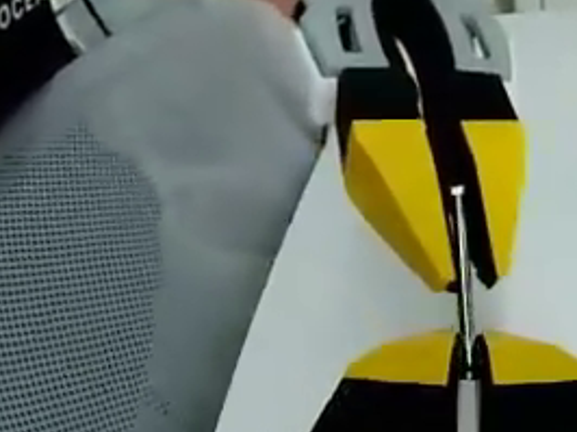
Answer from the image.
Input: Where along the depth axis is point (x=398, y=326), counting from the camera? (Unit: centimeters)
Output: I'd estimate 22.9 centimeters.
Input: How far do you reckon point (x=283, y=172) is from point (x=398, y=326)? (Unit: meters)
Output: About 0.166 meters apart.
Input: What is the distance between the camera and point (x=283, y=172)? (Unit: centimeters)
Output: I'd estimate 35.5 centimeters.
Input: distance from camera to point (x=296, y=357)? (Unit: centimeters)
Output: About 23.8 centimeters from the camera.
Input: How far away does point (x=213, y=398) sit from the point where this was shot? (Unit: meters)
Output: Maybe 0.263 meters.
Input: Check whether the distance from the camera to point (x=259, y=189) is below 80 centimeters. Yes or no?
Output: yes
